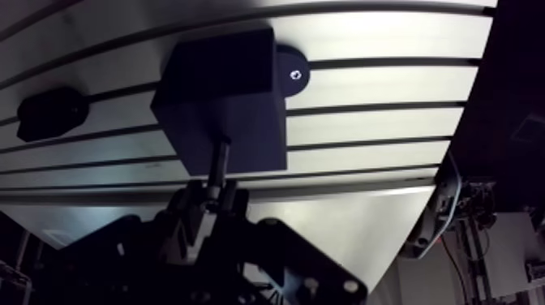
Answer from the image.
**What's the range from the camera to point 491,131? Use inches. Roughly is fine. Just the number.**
63

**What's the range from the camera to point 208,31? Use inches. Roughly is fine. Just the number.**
8

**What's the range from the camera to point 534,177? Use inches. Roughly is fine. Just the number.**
80

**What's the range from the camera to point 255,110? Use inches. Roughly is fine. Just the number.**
7

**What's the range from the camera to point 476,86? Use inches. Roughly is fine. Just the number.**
53

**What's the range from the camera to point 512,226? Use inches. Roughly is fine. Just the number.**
90

